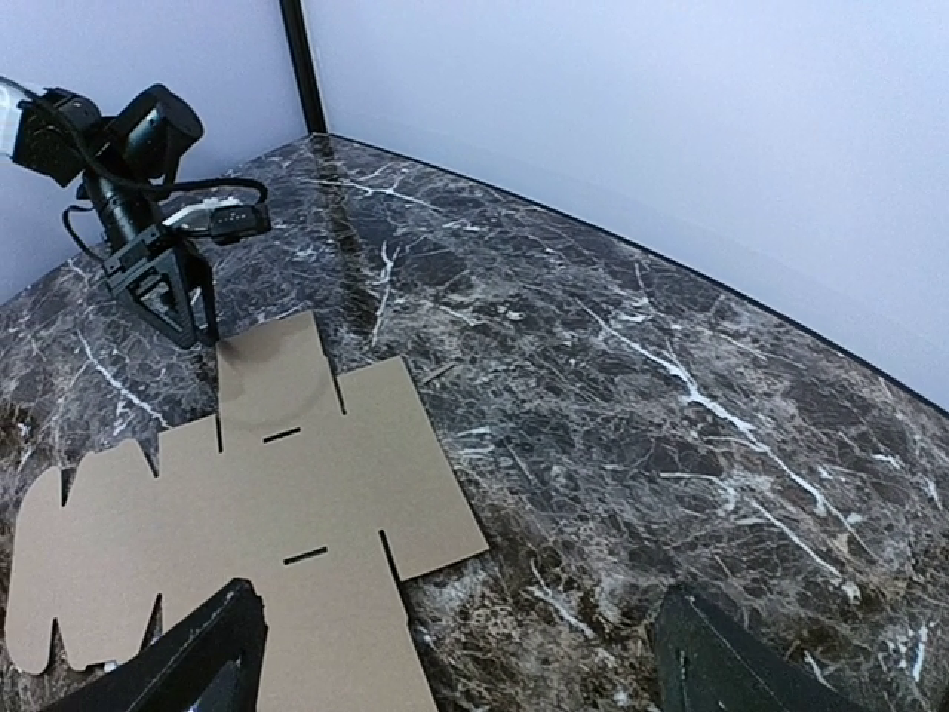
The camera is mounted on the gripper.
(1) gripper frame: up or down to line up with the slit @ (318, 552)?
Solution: down
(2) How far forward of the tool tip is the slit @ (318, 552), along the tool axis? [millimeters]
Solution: 154 millimeters
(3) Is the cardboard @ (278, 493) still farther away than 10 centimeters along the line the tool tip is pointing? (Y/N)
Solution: Y
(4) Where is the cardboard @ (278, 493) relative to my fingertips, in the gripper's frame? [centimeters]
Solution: left: 12.9 centimeters / down: 14.2 centimeters / forward: 19.7 centimeters
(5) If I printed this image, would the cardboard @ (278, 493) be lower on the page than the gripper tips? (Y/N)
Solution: N
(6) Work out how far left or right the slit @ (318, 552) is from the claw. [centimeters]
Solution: left: 9.2 centimeters
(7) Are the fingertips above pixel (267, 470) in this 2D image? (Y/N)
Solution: N
